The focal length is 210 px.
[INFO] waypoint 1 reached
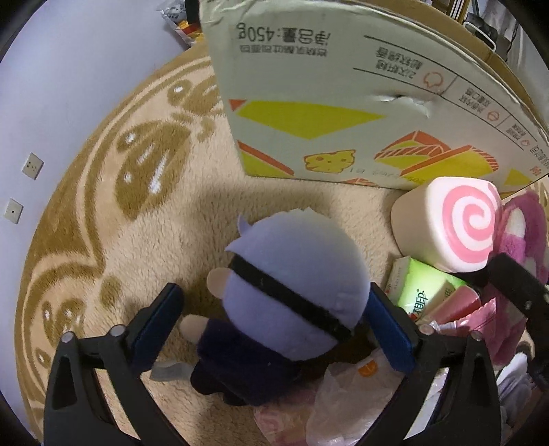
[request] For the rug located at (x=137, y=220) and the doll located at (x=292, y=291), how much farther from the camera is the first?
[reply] about 5.9 cm
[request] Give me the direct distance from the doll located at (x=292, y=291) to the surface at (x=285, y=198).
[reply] about 7.1 cm
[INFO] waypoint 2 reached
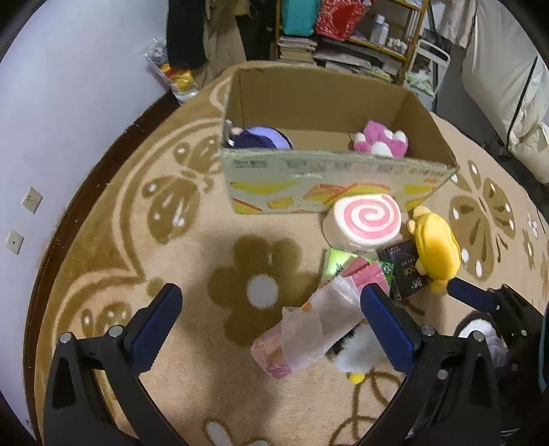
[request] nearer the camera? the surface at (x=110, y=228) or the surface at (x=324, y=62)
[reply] the surface at (x=110, y=228)
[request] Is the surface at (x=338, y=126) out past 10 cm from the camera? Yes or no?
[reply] yes
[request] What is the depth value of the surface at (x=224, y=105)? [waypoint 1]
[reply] about 7.2 cm
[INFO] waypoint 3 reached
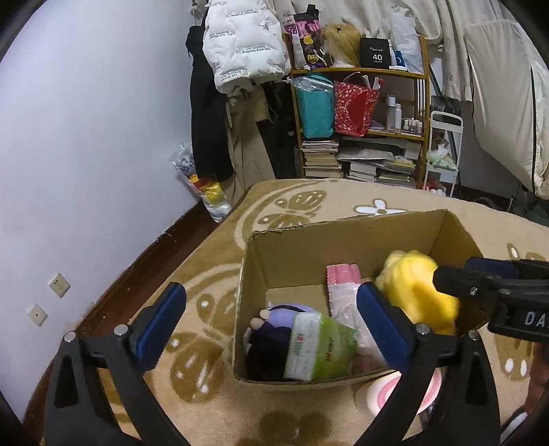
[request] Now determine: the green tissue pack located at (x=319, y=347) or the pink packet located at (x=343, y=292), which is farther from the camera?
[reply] the pink packet
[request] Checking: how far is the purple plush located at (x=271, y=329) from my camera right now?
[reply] about 16.5 cm
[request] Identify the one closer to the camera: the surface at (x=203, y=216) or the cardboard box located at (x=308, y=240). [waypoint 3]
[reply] the cardboard box located at (x=308, y=240)
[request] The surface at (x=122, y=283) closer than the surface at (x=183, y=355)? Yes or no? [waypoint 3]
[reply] no
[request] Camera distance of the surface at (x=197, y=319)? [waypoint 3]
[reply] about 26.7 cm
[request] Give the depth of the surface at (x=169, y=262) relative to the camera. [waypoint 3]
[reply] about 106.3 cm
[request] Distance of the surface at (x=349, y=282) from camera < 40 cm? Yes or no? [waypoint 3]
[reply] yes
